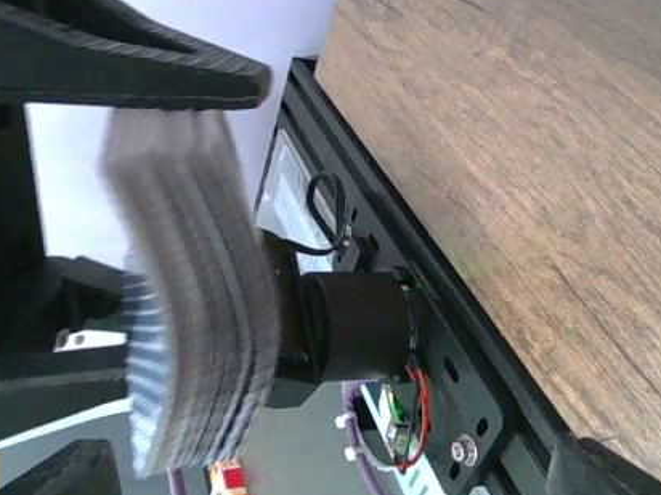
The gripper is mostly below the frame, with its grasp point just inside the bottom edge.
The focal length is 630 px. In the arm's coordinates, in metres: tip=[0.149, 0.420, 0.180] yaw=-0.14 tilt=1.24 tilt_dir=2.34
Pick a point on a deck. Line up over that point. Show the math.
Deck: pixel (194, 298)
Spot straight below the gripper: right of the image
Gap right in the image ≈ -0.005 m
Gap up in the image ≈ 0.027 m
Image right, in the arm's axes = (cos(yaw), sin(yaw)) = (cos(-0.14), sin(-0.14)) = (0.990, -0.140)
Image up, in the arm's axes = (-sin(yaw), cos(yaw)) = (0.140, 0.990)
Move = gap right × image right + gap up × image up = -0.005 × (0.990, -0.140) + 0.027 × (0.140, 0.990) = (-0.001, 0.027) m
Goal = tip + move = (0.149, 0.420) + (-0.001, 0.027) = (0.148, 0.447) m
Distance to move = √((-0.001)² + 0.027²) = 0.027 m
Lined up already (within 0.02 m)? 0.027 ≥ 0.02, so no
